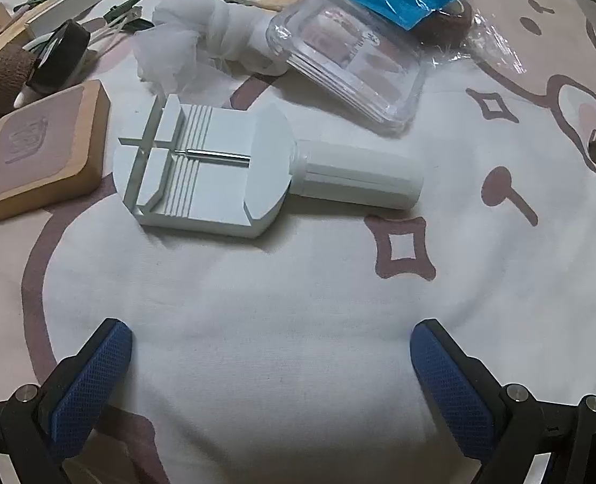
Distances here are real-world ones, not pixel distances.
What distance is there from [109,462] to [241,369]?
0.058 metres

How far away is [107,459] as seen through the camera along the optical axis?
0.254ft

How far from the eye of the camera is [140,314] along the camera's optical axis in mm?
99

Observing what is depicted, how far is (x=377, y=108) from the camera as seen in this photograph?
133 mm

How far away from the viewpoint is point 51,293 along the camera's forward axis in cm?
9.8

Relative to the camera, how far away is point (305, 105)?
0.444 feet

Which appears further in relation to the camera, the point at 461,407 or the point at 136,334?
the point at 136,334

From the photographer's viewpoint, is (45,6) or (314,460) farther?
(45,6)

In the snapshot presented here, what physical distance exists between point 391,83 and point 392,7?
0.048 meters

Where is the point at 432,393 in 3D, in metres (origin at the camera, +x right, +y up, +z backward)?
(0.042, -0.047, -0.089)

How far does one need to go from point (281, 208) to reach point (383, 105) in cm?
6.8

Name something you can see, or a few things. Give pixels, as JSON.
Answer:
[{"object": "clear plastic case", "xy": [351, 63]}]

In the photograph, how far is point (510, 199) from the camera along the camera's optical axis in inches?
4.93

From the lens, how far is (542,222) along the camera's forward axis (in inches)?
4.79

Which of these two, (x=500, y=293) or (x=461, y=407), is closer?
(x=461, y=407)

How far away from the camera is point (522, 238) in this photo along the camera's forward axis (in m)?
0.118

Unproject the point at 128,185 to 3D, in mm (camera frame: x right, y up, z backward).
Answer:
(-55, 18, -97)
